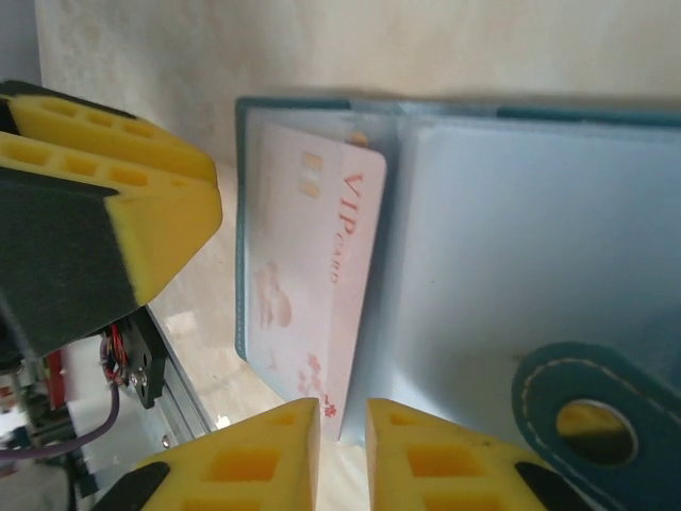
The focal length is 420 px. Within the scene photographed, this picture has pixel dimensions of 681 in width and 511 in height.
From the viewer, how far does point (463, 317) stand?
0.09 m

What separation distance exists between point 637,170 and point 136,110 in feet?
0.82

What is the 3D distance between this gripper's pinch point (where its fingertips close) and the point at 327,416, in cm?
3.8

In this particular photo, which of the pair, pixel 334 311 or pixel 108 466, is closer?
pixel 334 311

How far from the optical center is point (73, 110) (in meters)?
0.14

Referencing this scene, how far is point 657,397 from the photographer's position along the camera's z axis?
65 millimetres

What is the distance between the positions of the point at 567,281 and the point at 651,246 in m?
0.01

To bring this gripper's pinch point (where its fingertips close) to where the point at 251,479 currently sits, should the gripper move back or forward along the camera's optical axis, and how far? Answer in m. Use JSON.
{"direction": "back", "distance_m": 0.023}

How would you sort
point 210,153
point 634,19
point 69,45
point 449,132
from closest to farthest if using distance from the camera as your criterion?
point 634,19 → point 449,132 → point 210,153 → point 69,45

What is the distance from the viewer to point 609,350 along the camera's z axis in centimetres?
7.2

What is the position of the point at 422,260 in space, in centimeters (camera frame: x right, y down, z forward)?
(1.9, 0.0, 9.9)

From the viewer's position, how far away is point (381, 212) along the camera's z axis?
0.10 m

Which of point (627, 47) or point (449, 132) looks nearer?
point (627, 47)

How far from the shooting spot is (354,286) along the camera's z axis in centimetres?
11.0

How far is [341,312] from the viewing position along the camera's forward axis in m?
0.12

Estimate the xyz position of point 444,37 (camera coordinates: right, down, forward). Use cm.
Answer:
(2.3, -4.9, 9.1)

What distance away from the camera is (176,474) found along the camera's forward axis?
61 mm

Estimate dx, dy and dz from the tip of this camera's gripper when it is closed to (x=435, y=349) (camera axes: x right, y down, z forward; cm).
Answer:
(2.2, -1.4, 0.7)

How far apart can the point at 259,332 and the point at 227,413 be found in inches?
3.41

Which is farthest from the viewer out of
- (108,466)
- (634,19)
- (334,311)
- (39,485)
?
(39,485)

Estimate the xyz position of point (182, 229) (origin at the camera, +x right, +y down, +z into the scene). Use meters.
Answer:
(-0.047, -0.009, 0.123)

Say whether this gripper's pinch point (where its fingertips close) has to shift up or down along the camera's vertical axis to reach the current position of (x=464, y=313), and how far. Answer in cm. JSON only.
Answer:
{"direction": "up", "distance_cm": 2.3}

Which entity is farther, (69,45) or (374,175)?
(69,45)

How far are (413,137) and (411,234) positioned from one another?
0.02 metres

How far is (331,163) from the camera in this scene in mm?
108

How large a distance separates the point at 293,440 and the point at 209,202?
3.29 inches

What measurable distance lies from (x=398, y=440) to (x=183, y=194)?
0.09 metres
